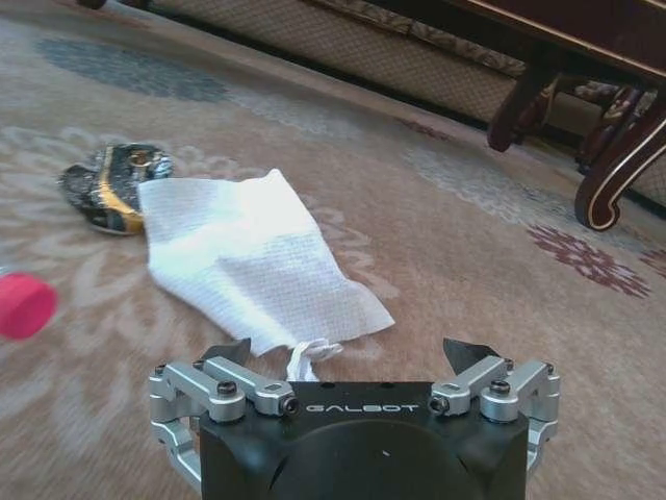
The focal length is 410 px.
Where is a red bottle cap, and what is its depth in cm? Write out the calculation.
Pixel: (21, 306)
Edges: (29, 274), (29, 336)
Span in pixels = 336 - 274 = 62 px
Actual span: about 3.2 cm
Distance = focal length * actual span / span in pixels = 410 * 3.2 / 62 = 21.2 cm
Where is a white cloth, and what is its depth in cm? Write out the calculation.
Pixel: (251, 261)
Edges: (197, 307), (313, 217)
Span in pixels = sqrt((313 - 197)^2 + (307 - 217)^2) = 147 px
Actual span: about 11.2 cm
Distance = focal length * actual span / span in pixels = 410 * 11.2 / 147 = 31.2 cm
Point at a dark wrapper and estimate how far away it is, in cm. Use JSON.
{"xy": [109, 186], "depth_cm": 34.5}
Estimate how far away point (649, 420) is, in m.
0.349
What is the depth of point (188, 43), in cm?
137.0
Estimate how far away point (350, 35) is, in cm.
173.4
